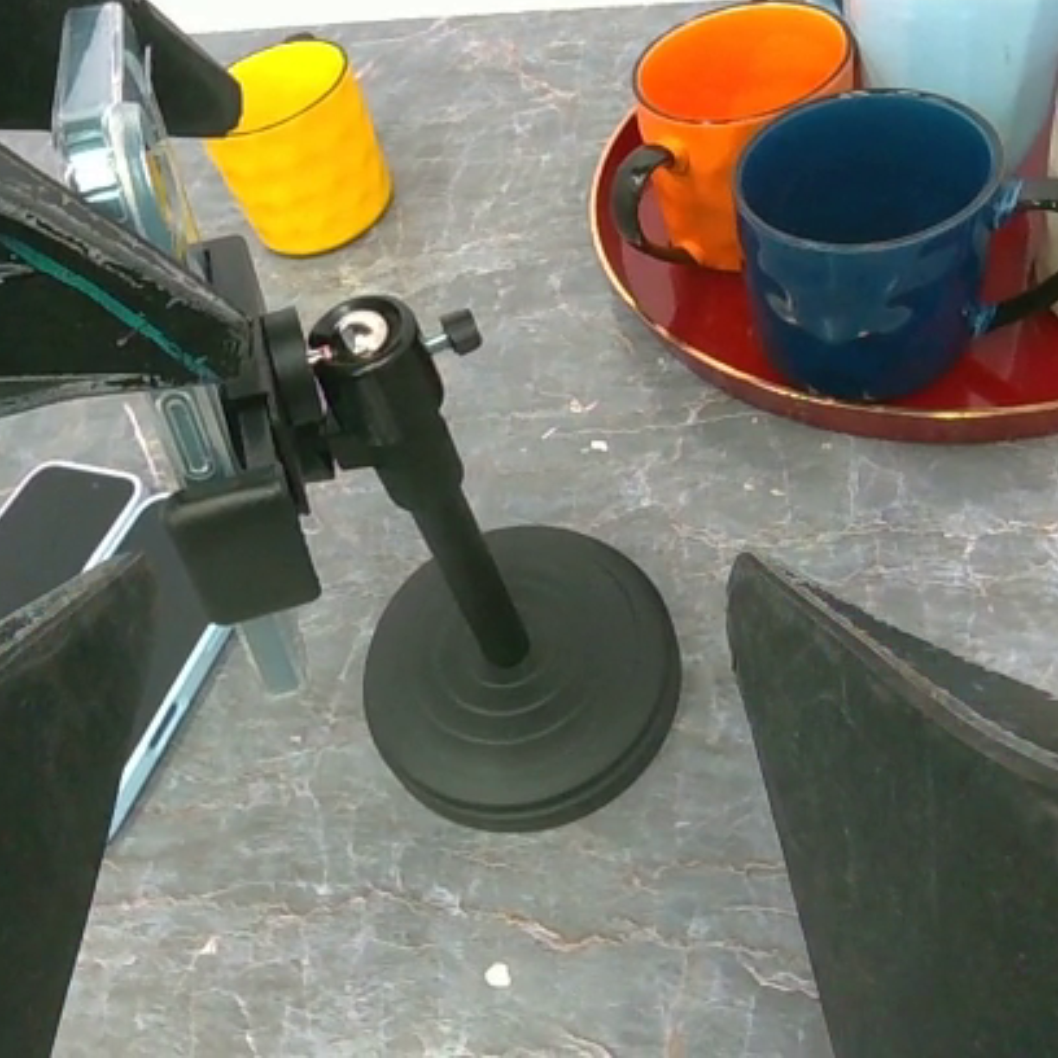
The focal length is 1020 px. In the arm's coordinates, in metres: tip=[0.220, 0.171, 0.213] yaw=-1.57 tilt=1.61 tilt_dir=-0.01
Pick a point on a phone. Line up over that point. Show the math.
Phone: pixel (68, 512)
Where the gripper would land: (648, 963)
Gap right in the picture ≈ -0.239 m
Gap up in the picture ≈ 0.209 m
Picture right, in the arm's axes = (cos(yaw), sin(yaw)) = (cos(-1.57), sin(-1.57)) = (0.001, -1.000)
Picture up, in the arm's axes = (-sin(yaw), cos(yaw)) = (1.000, 0.001)
Move = gap right * picture right + gap up * picture up = -0.239 * (0.001, -1.000) + 0.209 * (1.000, 0.001) = (0.209, 0.239) m
Goal = tip + move = (0.220, 0.171) + (0.209, 0.239) = (0.429, 0.410) m
Length of the move = sqrt(0.209^2 + 0.239^2) = 0.317 m
Lined up to begin with (within 0.02 m)? 0.317 >= 0.02, so no
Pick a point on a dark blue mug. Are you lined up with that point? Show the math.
Dark blue mug: pixel (875, 195)
Where the gripper would land: (648, 963)
Gap right in the picture ≈ 0.133 m
Gap up in the picture ≈ 0.253 m
Picture right, in the arm's axes = (cos(yaw), sin(yaw)) = (cos(-1.57), sin(-1.57)) = (0.001, -1.000)
Picture up, in the arm's axes = (-sin(yaw), cos(yaw)) = (1.000, 0.001)
Move = gap right * picture right + gap up * picture up = 0.133 * (0.001, -1.000) + 0.253 * (1.000, 0.001) = (0.253, -0.133) m
Goal = tip + move = (0.220, 0.171) + (0.253, -0.133) = (0.473, 0.038) m
Length of the move = sqrt(0.253^2 + (-0.133)^2) = 0.286 m
Lined up (within 0.02 m)? 0.286 >= 0.02, so no
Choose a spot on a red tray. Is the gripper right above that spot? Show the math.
Red tray: pixel (1035, 377)
Where the gripper would land: (648, 963)
Gap right in the picture ≈ 0.171 m
Gap up in the picture ≈ 0.183 m
Picture right, in the arm's axes = (cos(yaw), sin(yaw)) = (cos(-1.57), sin(-1.57)) = (0.001, -1.000)
Picture up, in the arm's axes = (-sin(yaw), cos(yaw)) = (1.000, 0.001)
Move = gap right * picture right + gap up * picture up = 0.171 * (0.001, -1.000) + 0.183 * (1.000, 0.001) = (0.183, -0.171) m
Goal = tip + move = (0.220, 0.171) + (0.183, -0.171) = (0.403, 0.000) m
Length of the move = sqrt(0.183^2 + (-0.171)^2) = 0.250 m
Lined up (within 0.02 m)? 0.250 >= 0.02, so no
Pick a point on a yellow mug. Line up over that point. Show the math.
Yellow mug: pixel (304, 164)
Where the gripper would land: (648, 963)
Gap right in the picture ≈ -0.115 m
Gap up in the picture ≈ 0.367 m
Picture right, in the arm's axes = (cos(yaw), sin(yaw)) = (cos(-1.57), sin(-1.57)) = (0.001, -1.000)
Picture up, in the arm's axes = (-sin(yaw), cos(yaw)) = (1.000, 0.001)
Move = gap right * picture right + gap up * picture up = -0.115 * (0.001, -1.000) + 0.367 * (1.000, 0.001) = (0.367, 0.115) m
Goal = tip + move = (0.220, 0.171) + (0.367, 0.115) = (0.587, 0.286) m
Length of the move = sqrt(0.367^2 + 0.115^2) = 0.385 m
Lined up to begin with (within 0.02 m)? 0.385 >= 0.02, so no
